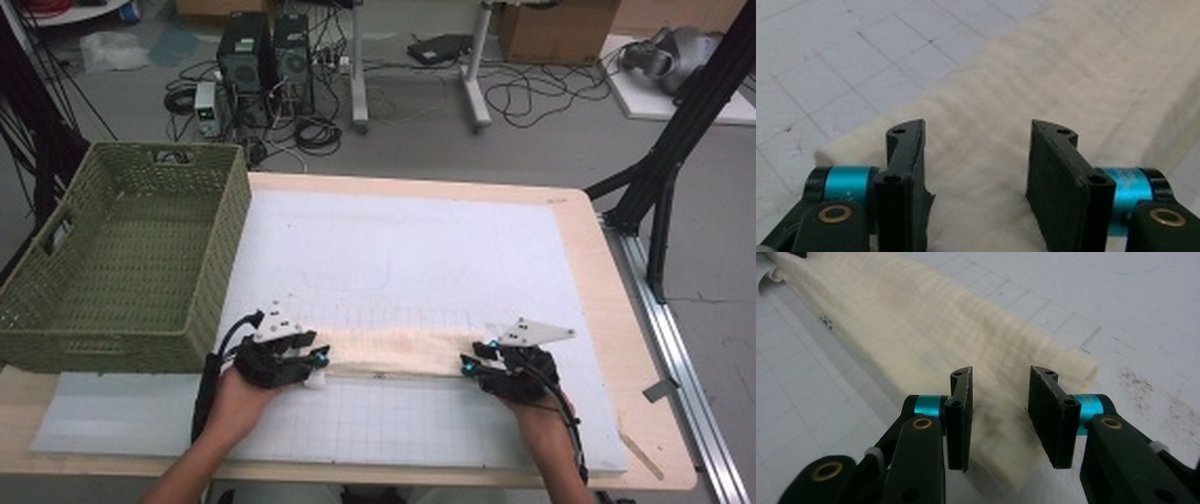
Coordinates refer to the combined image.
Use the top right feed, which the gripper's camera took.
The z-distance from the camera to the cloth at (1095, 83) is 5.4in.
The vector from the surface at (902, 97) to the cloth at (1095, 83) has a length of 2.7in.
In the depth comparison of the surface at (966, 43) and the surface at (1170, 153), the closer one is the surface at (1170, 153).
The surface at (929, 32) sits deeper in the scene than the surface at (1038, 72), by 1.2in.
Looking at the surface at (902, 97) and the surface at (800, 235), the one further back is the surface at (902, 97).
